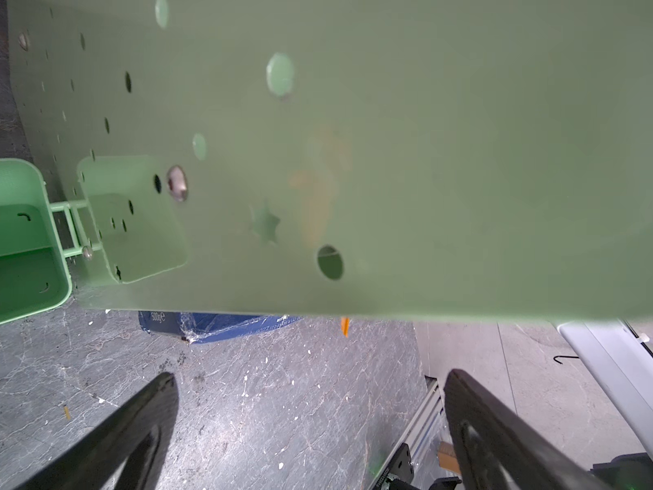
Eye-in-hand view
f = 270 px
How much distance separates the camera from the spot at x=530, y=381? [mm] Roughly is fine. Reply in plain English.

The spot at x=530, y=381 is at a depth of 651 mm.

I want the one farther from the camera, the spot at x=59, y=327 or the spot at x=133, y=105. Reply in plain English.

Comparing the spot at x=59, y=327 with the spot at x=133, y=105, the object at greater depth is the spot at x=59, y=327.

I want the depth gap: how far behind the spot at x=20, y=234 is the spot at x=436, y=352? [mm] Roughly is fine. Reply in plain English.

Depth-wise, the spot at x=436, y=352 exceeds the spot at x=20, y=234 by 566 mm.

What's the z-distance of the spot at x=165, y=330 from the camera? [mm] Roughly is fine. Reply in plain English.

In this image, the depth of the spot at x=165, y=330 is roughly 157 mm.

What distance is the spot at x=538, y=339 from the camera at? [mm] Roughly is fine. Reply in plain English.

Seen from the camera, the spot at x=538, y=339 lies at a depth of 628 mm.

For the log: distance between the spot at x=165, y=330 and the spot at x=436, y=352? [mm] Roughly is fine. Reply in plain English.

Straight-line distance, the spot at x=165, y=330 to the spot at x=436, y=352: 772 mm.

